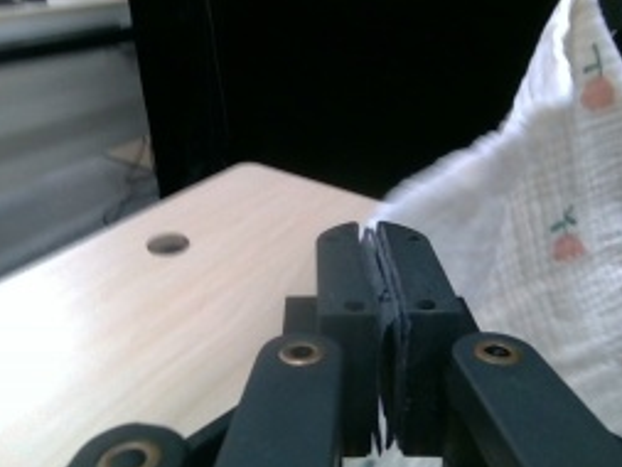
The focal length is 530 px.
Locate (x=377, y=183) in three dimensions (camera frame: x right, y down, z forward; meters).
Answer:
(0.155, -0.117, 1.243)

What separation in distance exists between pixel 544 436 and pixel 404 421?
0.092ft

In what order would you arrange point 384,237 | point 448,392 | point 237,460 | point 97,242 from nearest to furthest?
point 237,460 < point 448,392 < point 384,237 < point 97,242

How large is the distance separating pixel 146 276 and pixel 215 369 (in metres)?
0.153

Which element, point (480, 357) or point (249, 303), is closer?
point (480, 357)

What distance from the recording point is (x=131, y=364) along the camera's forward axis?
0.439 metres

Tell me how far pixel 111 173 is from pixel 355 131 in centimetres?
105.7

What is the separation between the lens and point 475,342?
3.12 inches

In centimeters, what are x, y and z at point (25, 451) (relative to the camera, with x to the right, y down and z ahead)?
(-19.6, 15.0, 36.4)

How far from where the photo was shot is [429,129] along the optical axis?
112.9 cm

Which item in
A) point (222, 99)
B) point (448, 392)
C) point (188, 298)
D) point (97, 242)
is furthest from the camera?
point (222, 99)

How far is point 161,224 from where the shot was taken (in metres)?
0.633

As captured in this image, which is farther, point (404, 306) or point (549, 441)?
point (404, 306)

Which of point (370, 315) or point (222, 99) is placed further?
point (222, 99)

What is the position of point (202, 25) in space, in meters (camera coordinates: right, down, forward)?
(-0.260, -0.501, 1.281)

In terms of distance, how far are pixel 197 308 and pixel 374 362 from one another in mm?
440

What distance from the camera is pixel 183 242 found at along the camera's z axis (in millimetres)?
602

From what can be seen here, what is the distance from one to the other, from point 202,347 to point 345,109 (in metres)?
0.853

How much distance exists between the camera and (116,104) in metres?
1.730

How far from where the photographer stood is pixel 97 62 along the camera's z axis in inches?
64.18

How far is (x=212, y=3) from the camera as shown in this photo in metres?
1.251

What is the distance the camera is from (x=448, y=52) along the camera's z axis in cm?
105.0
